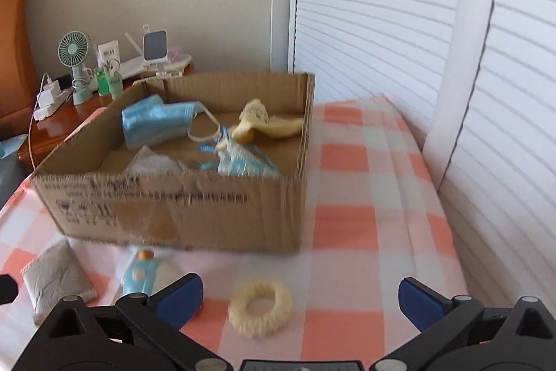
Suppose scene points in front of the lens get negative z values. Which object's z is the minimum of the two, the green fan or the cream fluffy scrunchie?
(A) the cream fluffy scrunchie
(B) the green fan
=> B
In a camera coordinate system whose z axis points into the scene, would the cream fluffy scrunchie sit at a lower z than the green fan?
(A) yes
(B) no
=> A
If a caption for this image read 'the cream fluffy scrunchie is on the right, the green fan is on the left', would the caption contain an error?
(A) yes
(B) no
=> B
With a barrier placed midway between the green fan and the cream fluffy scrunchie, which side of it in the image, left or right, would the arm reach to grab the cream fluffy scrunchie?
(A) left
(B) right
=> B
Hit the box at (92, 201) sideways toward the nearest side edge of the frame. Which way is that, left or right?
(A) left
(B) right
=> A
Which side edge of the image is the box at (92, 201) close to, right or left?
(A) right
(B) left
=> B
